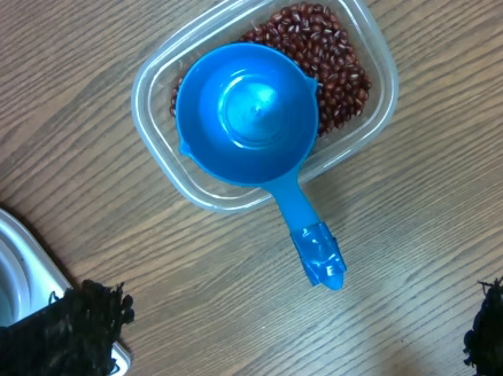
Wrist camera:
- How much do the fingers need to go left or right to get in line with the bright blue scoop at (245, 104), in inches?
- 1.7 in to the left
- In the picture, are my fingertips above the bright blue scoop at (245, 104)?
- no
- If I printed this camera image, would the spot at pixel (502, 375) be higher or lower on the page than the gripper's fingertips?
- lower
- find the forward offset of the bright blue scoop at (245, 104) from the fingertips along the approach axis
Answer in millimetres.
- 191 mm
